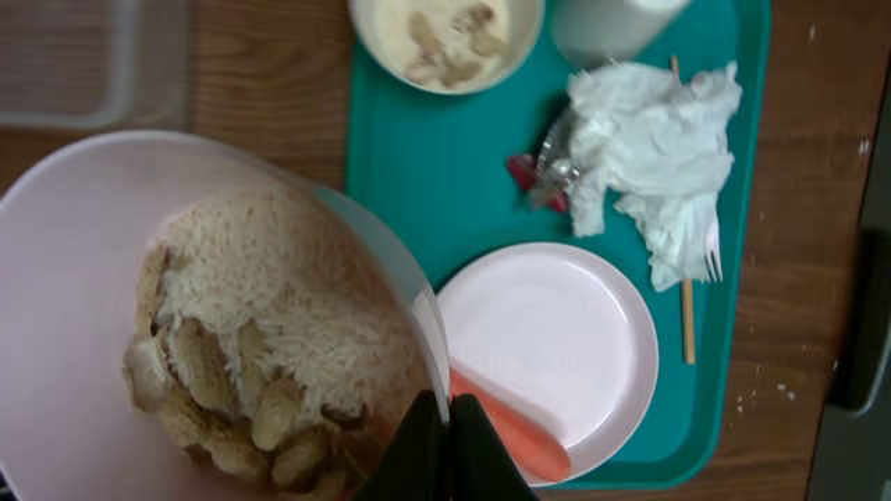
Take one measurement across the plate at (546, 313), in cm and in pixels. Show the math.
True span: about 13.3 cm
Opposite edges: (500, 398), (624, 276)
Apparent span = sqrt((624 - 500)^2 + (398 - 276)^2) = 174 px
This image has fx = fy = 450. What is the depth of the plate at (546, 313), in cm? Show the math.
Depth = focal length * true span / apparent span = 450 * 13.3 / 174 = 34.4 cm
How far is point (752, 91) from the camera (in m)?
0.337
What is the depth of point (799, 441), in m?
0.387
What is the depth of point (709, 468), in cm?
38.1
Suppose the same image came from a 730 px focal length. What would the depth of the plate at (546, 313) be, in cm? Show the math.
Depth = focal length * true span / apparent span = 730 * 13.3 / 174 = 55.8 cm
